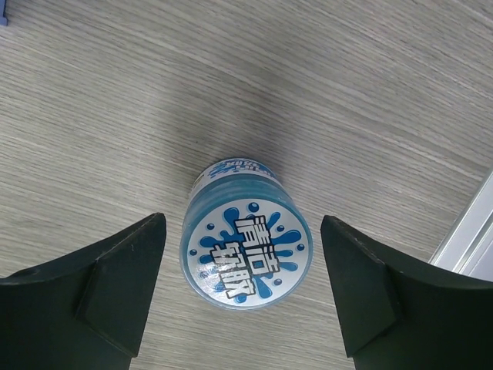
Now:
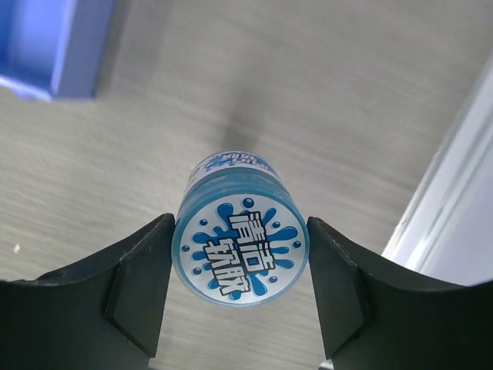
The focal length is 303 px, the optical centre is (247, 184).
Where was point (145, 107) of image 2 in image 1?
[98, 40]
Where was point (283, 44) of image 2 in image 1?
out of view
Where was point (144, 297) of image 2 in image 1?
on the gripper
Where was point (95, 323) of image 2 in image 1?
on the gripper
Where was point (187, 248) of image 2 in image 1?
moved
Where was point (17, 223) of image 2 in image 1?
out of view
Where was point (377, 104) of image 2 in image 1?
[456, 43]
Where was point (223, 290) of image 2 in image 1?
moved
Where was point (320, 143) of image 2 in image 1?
[368, 103]
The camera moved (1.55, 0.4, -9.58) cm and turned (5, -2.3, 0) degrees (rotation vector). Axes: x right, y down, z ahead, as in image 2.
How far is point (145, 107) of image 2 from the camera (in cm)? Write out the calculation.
Same point in image 1: (98, 40)
Lens distortion: small
With the camera's turn undone = (98, 40) rotated by (-5, 2.3, 0) degrees = (118, 73)
Disparity in y = 73 − 107 = -34 px
Pixels from centre = 73 − 184 = -111 px
Depth = (focal length × move down − pixels from centre × move ahead) / disparity = (303 × 0.4 − (-111) × (-9.58)) / (-34) = (121.2 − 1063.38) / (-34) = -942.18 / (-34) = 27.7 cm
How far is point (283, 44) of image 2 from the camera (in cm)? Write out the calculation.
Same point in image 1: out of view, so can't triangulate
Estimated depth ≈ 26.8 cm
